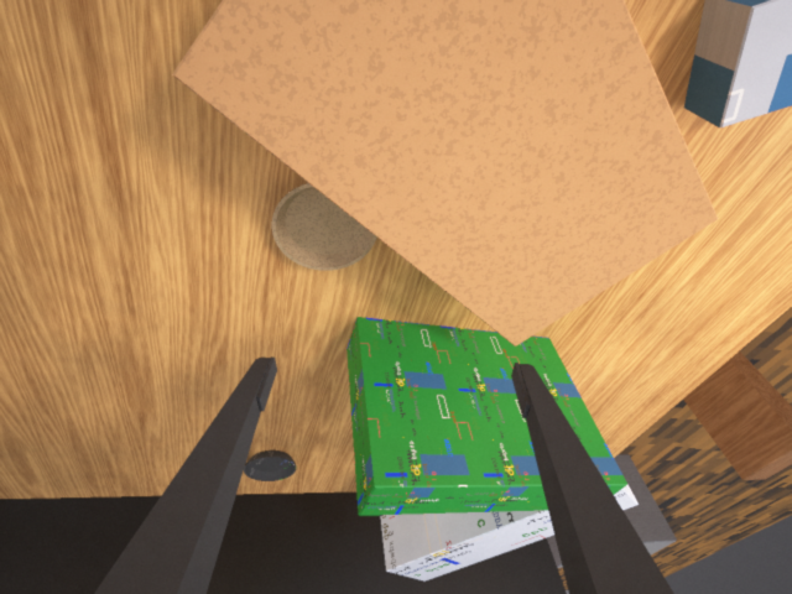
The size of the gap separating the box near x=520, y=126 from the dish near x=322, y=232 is 0.005m.
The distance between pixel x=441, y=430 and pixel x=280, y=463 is 0.252m.
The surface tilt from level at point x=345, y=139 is 0°.
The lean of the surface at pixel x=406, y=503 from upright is 90°.
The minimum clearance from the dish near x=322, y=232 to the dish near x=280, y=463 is 0.239m.
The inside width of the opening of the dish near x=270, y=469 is 0.049m.
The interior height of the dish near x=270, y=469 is 0.008m.
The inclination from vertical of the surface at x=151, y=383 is 90°.
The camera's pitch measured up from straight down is 43°.
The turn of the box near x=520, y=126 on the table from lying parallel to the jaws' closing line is 46°.
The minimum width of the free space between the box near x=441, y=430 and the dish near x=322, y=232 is 0.054m.
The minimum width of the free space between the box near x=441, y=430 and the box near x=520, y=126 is 0.043m.
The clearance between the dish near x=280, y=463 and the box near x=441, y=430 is 0.161m.
